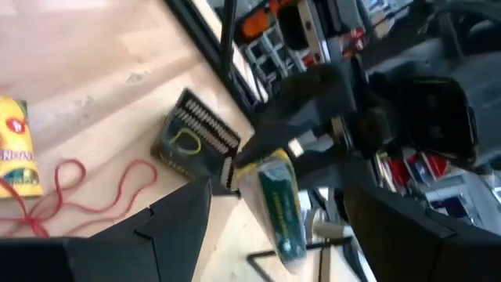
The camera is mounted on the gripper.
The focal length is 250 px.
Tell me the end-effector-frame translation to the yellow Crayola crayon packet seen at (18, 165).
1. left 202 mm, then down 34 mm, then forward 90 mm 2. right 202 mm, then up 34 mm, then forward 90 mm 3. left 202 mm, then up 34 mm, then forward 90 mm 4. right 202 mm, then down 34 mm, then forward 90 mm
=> 1
